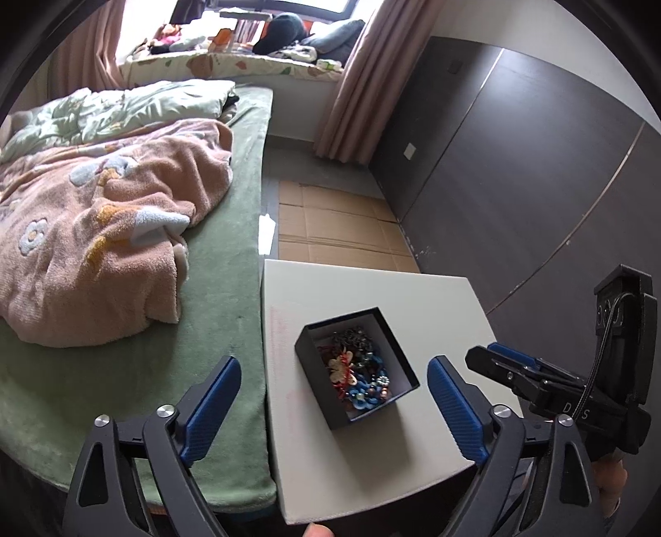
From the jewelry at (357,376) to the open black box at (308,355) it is 6.4cm.
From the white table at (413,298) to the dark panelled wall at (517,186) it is 67.2cm.
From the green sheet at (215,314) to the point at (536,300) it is 85.0cm.
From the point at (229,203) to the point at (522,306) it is 87.5cm.
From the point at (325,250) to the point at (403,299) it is 69.5cm.
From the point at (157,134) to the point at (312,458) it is 74.2cm.
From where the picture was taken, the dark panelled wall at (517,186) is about 67.0cm away.
